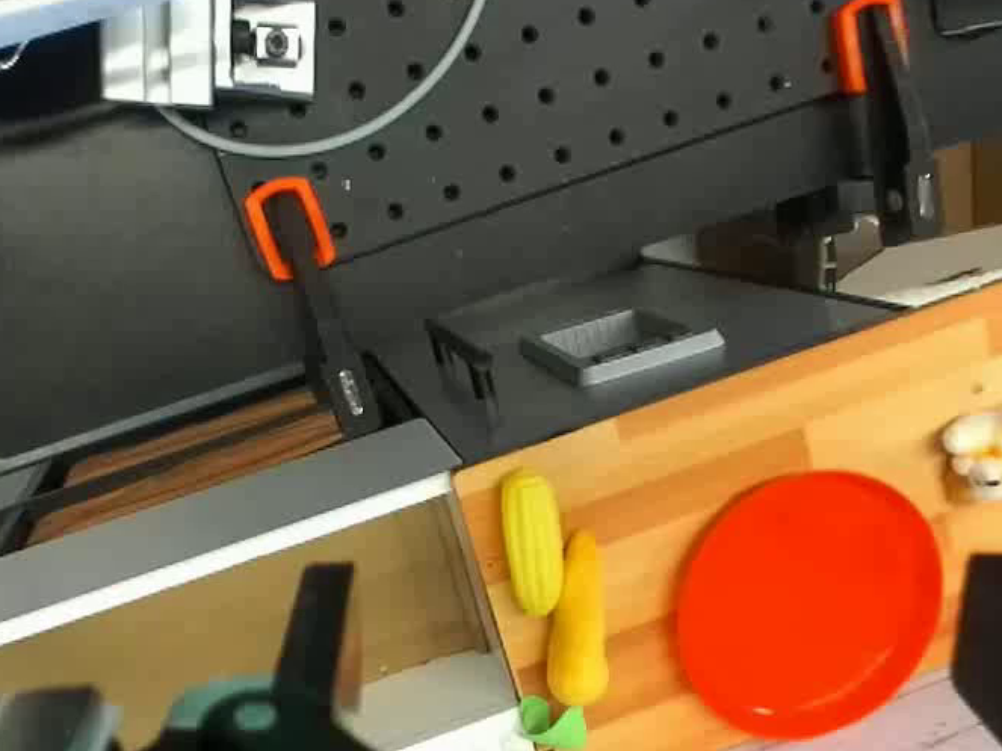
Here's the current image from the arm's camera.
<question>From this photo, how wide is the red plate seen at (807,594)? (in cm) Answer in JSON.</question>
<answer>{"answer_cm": 17.1}</answer>
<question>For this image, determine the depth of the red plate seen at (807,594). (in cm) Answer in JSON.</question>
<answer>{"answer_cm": 72.5}</answer>
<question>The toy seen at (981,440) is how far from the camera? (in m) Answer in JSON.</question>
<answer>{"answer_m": 0.702}</answer>
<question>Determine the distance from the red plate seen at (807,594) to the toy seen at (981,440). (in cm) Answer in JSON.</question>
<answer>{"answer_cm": 14.5}</answer>
